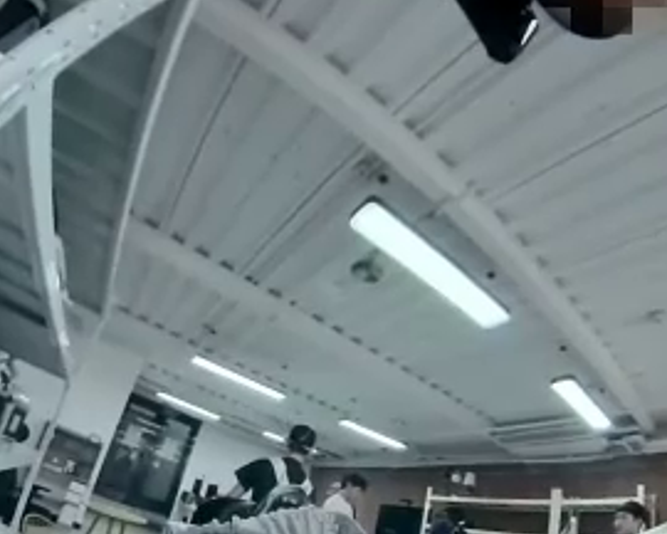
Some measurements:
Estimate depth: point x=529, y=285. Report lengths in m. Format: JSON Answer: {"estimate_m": 2.21}
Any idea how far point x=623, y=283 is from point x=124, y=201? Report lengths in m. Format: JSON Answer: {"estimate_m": 2.77}
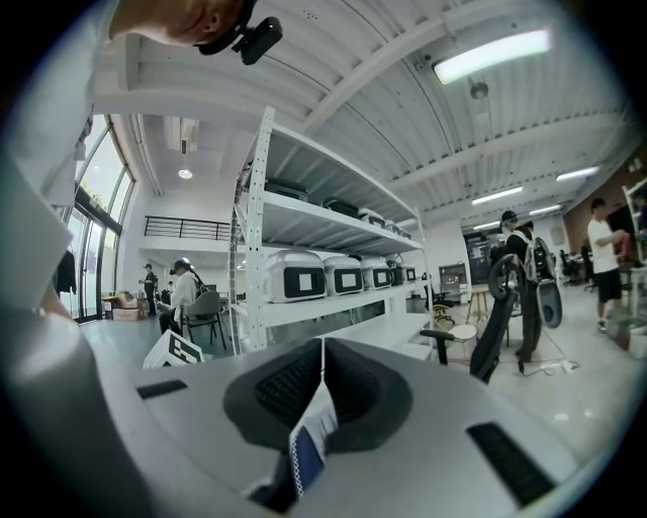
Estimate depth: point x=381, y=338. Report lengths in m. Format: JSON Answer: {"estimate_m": 1.10}
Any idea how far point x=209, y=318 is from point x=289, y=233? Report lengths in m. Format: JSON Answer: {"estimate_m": 1.65}
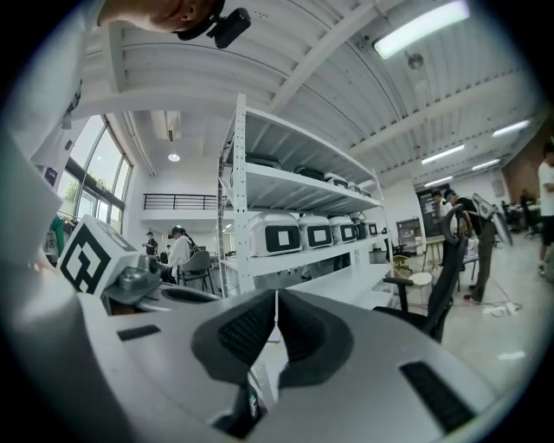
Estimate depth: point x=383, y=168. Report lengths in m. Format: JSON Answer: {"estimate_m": 3.14}
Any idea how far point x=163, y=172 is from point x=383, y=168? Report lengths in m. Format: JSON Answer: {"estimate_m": 8.73}
